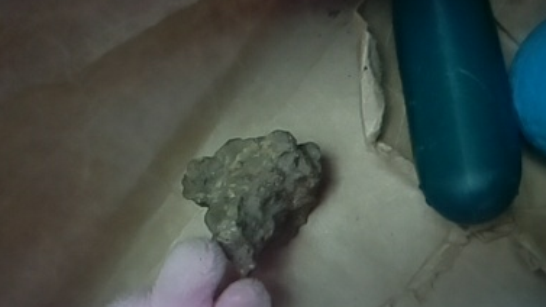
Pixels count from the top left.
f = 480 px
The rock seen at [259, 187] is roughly 3.6 cm across.
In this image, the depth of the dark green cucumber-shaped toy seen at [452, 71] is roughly 11.5 cm.
